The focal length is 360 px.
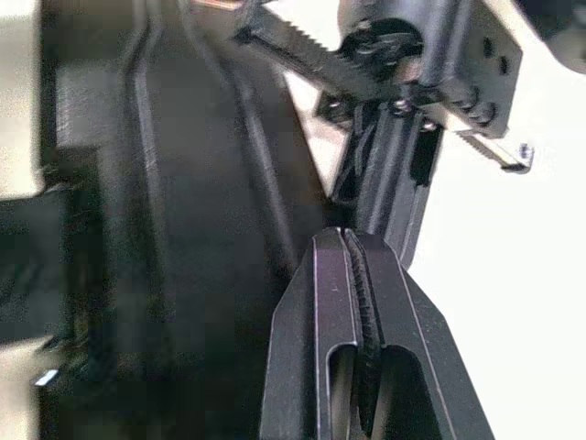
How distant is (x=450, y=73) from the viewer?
99 millimetres

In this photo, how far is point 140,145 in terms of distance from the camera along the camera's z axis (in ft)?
0.318

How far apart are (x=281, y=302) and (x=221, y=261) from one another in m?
0.033

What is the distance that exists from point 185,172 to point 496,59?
100 millimetres

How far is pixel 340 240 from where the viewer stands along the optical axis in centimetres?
7.8

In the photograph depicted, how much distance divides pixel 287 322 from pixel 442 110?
0.085 m

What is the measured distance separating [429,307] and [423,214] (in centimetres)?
5.7

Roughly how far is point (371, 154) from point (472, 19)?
0.046 meters

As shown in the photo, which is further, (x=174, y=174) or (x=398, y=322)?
(x=174, y=174)

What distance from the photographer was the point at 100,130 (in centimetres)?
9.6

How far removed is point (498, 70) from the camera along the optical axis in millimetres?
112

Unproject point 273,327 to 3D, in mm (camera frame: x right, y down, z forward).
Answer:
(-3, 18, 60)

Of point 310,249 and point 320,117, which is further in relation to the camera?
point 320,117

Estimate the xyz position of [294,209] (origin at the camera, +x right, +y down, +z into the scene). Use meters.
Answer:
(0.002, -0.003, 0.106)

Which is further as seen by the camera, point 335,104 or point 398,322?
point 335,104

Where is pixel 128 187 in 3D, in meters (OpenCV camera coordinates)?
(-0.041, -0.008, 0.092)

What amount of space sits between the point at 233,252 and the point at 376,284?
0.043 m

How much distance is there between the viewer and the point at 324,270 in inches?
2.68

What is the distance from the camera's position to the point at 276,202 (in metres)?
0.106

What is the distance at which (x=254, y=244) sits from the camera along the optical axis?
0.322ft

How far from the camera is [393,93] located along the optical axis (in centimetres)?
11.3
